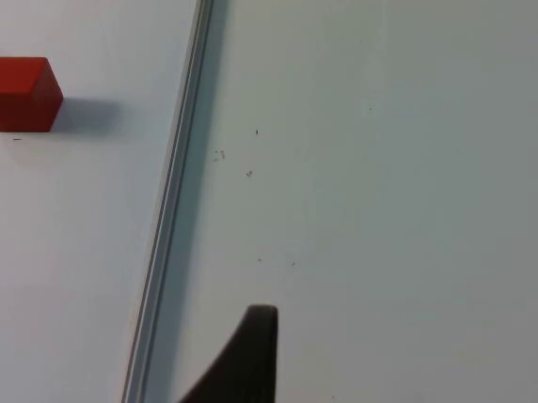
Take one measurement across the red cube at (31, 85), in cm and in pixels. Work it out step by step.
Real size ≈ 6.7 cm
Endpoints: (31, 57), (31, 131)
Apparent size = 131 - 57 = 74 px
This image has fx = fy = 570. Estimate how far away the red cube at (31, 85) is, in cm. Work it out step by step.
Depth = focal length · real size / apparent size = 570 · 6.7 / 74 = 51.6 cm
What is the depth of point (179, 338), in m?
0.41
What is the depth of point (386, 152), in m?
0.53
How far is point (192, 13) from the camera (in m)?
0.66
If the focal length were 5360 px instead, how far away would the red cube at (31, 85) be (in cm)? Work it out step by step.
Depth = focal length · real size / apparent size = 5360 · 6.7 / 74 = 485.3 cm
